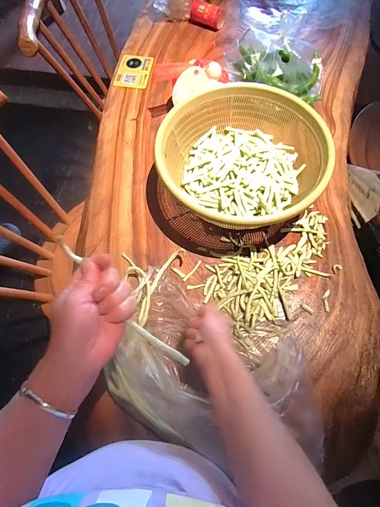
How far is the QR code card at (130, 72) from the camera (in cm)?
77.6
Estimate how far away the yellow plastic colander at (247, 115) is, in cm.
57.2
